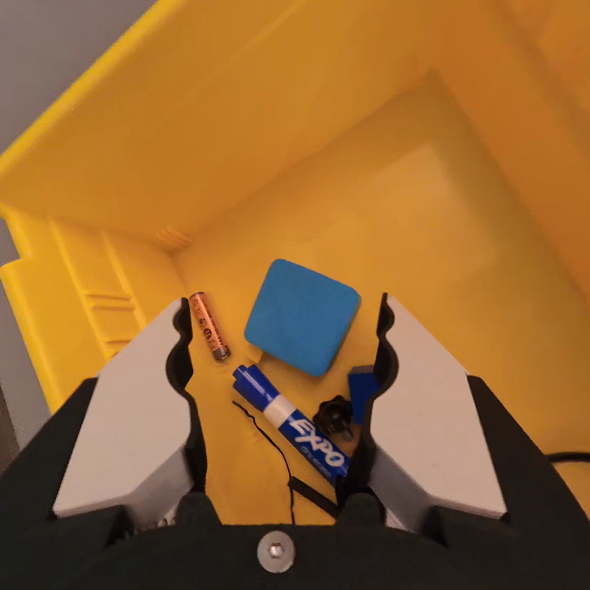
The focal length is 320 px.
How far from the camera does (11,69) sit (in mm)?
275

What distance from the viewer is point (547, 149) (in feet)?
0.453

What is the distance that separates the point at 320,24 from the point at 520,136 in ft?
0.309

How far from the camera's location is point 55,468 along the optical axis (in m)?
0.062

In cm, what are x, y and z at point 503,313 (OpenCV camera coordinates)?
(10.3, 1.0, 16.4)

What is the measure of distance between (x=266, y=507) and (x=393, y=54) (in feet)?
0.767

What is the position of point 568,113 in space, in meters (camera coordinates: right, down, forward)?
(0.095, -0.062, 0.123)

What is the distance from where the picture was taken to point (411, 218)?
7.12 inches

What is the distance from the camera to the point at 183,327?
119 mm

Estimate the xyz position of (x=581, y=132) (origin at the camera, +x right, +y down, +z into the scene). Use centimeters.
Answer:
(9.9, -5.5, 12.1)

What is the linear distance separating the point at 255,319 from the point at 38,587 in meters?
0.134

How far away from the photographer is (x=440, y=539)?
53 mm

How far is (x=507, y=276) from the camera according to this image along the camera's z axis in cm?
16.6

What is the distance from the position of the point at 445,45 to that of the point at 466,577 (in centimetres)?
20.4

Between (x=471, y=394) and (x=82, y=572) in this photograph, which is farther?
(x=471, y=394)

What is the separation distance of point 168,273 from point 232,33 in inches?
4.99

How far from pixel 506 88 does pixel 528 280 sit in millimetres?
84

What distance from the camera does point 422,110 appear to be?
0.185 m

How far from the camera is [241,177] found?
0.186 metres
